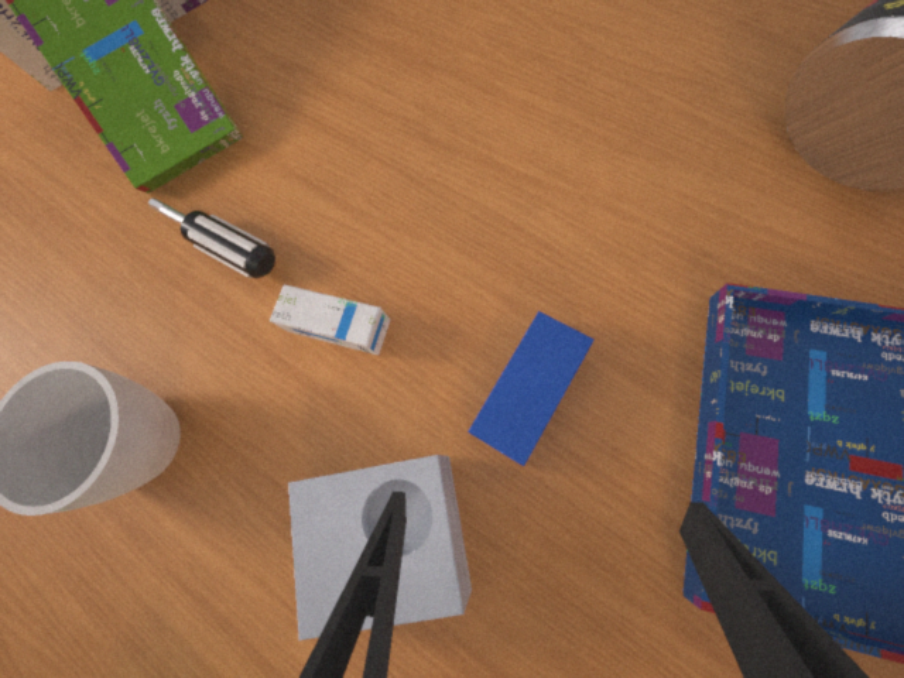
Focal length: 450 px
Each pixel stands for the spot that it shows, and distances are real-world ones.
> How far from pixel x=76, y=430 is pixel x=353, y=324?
about 15 cm
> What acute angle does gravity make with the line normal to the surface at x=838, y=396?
about 0°
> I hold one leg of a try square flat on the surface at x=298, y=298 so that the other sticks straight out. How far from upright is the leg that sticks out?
about 0°
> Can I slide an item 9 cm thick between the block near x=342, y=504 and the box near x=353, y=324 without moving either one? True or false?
false
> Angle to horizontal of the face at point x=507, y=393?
about 0°
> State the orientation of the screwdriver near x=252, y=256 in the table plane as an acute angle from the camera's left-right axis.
about 30°
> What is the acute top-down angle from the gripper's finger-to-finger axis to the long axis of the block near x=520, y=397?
about 60°
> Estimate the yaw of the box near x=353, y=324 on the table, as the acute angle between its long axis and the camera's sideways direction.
about 16°
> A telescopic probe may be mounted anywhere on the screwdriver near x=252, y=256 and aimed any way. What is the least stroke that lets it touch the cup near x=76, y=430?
about 7 cm
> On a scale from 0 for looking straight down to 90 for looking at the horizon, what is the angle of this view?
about 17°
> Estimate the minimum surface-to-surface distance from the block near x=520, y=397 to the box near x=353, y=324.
about 6 cm
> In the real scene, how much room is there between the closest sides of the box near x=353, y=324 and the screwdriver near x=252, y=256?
about 2 cm
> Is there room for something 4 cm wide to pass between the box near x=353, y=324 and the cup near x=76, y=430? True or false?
true
